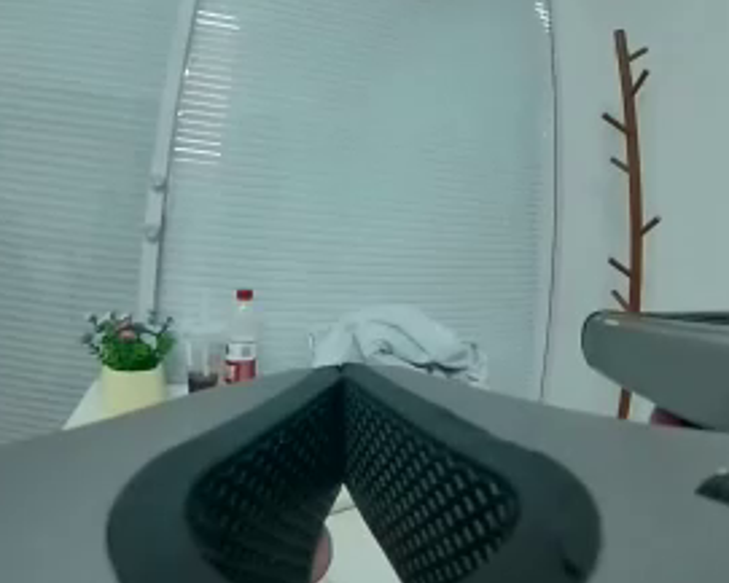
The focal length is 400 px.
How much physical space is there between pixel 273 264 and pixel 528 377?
2.713ft

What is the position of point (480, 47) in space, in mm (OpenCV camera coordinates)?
(342, -675, 982)

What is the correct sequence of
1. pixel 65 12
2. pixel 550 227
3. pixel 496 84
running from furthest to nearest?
pixel 550 227, pixel 496 84, pixel 65 12

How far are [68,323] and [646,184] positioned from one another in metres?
1.57

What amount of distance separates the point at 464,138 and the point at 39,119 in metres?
1.03

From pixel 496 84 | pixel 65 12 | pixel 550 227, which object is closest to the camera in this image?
pixel 65 12

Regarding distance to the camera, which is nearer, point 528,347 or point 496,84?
point 496,84

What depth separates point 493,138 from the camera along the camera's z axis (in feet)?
3.42

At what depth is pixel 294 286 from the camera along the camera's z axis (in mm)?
928

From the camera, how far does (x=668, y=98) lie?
0.97 meters

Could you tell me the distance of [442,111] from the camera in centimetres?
97.5

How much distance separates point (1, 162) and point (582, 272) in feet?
5.14

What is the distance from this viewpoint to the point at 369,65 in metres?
0.89

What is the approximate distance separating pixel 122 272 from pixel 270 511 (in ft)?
2.84

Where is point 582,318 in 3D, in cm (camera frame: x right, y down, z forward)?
(68.1, 11.2, 124.0)

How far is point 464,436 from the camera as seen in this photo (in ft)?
0.26

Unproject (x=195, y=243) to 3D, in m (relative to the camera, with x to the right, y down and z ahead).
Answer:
(-0.363, -0.091, 0.835)

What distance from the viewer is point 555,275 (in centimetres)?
117.3

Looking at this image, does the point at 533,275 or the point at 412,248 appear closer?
the point at 412,248

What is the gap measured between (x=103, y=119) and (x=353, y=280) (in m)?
0.67

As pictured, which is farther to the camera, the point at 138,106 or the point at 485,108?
the point at 485,108

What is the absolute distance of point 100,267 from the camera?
30.67 inches

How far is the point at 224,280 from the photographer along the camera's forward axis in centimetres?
87.3
